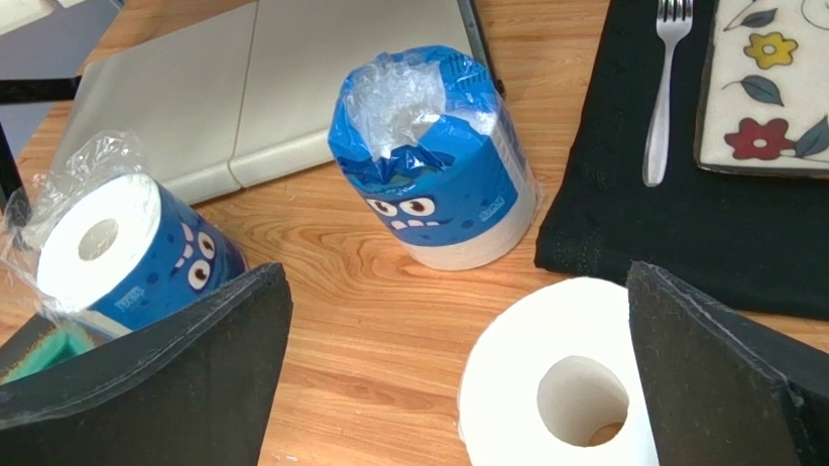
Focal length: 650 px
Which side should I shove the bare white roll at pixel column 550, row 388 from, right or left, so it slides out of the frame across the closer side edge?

left

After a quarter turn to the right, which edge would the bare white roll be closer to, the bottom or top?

bottom

